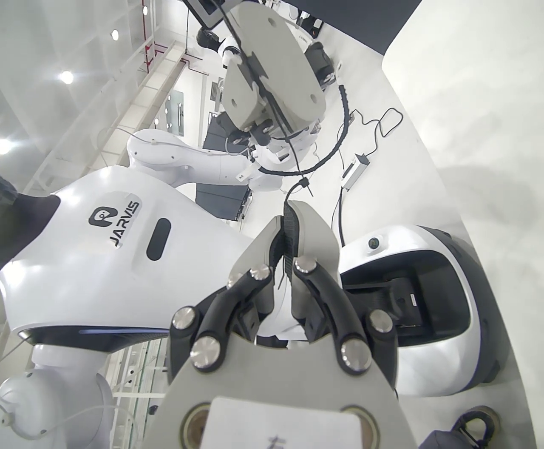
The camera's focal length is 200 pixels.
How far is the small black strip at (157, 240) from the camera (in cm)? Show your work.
Real size ≈ 6.8 cm
Edges: (152, 259), (165, 218)
Size in pixels = √((165 - 152)² + (259 - 218)²) = 43 px
Depth = focal length × real size / size in pixels = 200 × 6.8 / 43 = 31.6 cm
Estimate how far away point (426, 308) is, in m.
0.638
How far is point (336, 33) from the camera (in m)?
2.417
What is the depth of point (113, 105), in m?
4.562
